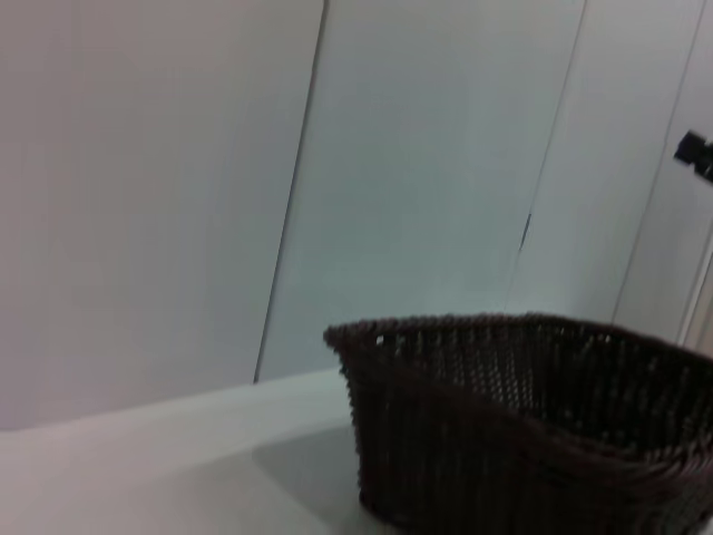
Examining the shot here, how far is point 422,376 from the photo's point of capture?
1.126ft

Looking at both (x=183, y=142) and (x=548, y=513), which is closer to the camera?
(x=548, y=513)

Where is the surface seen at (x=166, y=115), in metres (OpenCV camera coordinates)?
(-0.117, -0.100, 0.438)

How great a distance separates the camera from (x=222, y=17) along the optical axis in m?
0.448

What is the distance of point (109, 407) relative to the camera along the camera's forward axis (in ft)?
1.545

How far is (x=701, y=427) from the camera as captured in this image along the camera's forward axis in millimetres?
494

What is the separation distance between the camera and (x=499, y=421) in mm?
310

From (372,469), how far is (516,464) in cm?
10.7

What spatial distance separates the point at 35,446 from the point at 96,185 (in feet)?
0.534

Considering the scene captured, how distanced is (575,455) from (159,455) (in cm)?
26.4

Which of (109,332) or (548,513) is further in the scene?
(109,332)

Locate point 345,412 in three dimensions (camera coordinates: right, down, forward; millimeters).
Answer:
(-3, 118, 562)

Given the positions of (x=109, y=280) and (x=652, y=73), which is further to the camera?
(x=652, y=73)

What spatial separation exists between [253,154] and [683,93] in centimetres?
87.8

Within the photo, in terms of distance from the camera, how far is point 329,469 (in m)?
0.462

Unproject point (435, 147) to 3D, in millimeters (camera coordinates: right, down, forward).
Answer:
(82, -118, 651)

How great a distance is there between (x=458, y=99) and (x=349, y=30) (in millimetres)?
166

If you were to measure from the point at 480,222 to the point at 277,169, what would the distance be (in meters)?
0.307

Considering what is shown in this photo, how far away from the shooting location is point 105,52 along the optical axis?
1.310ft

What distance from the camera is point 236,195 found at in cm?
49.9

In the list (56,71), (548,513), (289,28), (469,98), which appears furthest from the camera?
(469,98)

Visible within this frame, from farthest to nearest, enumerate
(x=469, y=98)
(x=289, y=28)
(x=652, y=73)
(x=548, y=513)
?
1. (x=652, y=73)
2. (x=469, y=98)
3. (x=289, y=28)
4. (x=548, y=513)

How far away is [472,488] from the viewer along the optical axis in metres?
0.344
